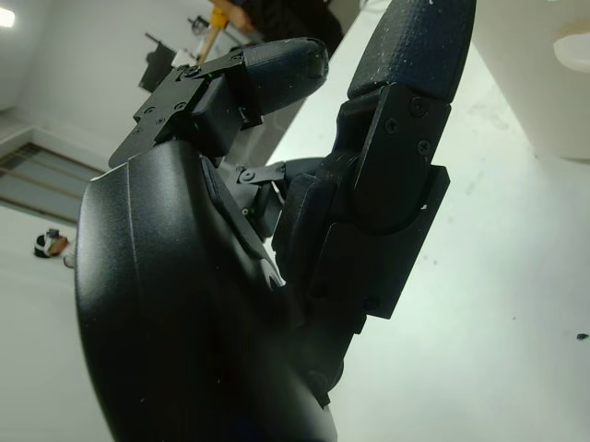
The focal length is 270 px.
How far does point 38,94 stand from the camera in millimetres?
3142

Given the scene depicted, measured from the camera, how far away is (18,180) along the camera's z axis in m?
2.860

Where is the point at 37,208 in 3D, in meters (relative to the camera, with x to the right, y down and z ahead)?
(-2.514, -0.053, 2.714)

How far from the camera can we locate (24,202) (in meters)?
2.690

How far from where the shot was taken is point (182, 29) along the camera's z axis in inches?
114.08

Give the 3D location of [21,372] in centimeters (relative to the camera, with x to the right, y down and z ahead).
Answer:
(-141.8, 84.5, 140.3)

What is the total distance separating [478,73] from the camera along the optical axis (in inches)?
10.50

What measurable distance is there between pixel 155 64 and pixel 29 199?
74.12 inches

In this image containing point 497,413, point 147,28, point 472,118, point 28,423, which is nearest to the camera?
point 497,413

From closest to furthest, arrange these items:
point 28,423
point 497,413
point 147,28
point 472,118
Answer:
point 497,413 < point 472,118 < point 28,423 < point 147,28

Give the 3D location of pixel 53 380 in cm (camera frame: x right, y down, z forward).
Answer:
(-128.2, 91.2, 145.6)

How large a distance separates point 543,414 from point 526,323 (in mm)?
51

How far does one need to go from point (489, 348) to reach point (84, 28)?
13.469ft

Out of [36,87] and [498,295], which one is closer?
[498,295]

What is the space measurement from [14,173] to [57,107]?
3.011 ft

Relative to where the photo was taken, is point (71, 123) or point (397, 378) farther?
point (71, 123)

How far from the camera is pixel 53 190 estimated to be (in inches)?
119.34

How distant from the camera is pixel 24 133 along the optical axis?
3.164 m

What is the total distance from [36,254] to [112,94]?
6.539 ft

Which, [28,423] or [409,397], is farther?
[28,423]

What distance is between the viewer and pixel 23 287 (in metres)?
1.870

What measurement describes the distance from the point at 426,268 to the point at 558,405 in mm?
115

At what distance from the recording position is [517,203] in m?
0.203
